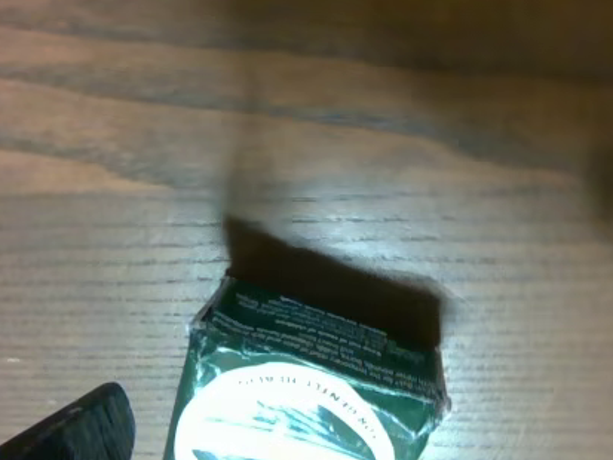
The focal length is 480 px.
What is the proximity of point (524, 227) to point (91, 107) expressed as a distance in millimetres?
111

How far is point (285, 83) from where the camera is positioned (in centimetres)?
11.4

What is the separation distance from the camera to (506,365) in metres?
0.130

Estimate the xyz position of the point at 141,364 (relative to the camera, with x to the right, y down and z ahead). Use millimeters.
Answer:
(-49, 40, 149)

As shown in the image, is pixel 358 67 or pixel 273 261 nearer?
pixel 358 67

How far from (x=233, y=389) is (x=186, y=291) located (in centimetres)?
3.4

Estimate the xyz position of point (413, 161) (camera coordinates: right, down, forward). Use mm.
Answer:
(26, -17, 115)

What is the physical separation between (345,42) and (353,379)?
7.7 centimetres

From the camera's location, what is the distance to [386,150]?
4.52 inches

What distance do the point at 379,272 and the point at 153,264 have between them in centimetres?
6.1

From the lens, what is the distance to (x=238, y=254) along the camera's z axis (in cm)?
13.1

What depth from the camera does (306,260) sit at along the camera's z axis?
0.128m

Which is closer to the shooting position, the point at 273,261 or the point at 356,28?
the point at 356,28

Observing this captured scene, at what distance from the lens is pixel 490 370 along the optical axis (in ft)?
0.429

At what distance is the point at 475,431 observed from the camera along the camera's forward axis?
0.455 feet

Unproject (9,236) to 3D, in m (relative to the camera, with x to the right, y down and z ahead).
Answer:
(-0.080, 0.002, 0.140)

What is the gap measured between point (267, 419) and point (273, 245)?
4.3cm

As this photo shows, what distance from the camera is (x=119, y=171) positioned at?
12.8 centimetres

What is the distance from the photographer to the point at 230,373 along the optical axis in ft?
0.377

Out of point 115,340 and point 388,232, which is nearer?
point 388,232

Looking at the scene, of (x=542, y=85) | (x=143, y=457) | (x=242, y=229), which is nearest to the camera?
(x=542, y=85)

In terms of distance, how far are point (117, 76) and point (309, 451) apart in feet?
0.337

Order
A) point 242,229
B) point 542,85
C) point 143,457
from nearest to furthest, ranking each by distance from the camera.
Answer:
point 542,85 < point 242,229 < point 143,457
